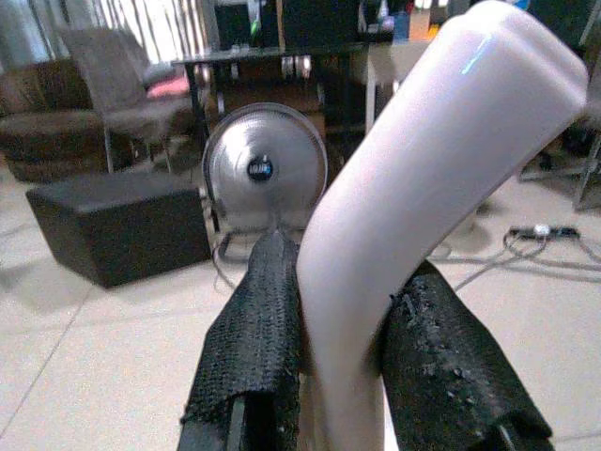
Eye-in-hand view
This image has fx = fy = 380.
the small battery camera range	small battery not found
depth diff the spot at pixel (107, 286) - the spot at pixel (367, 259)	111.1cm
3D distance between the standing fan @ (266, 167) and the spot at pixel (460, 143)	115.6cm
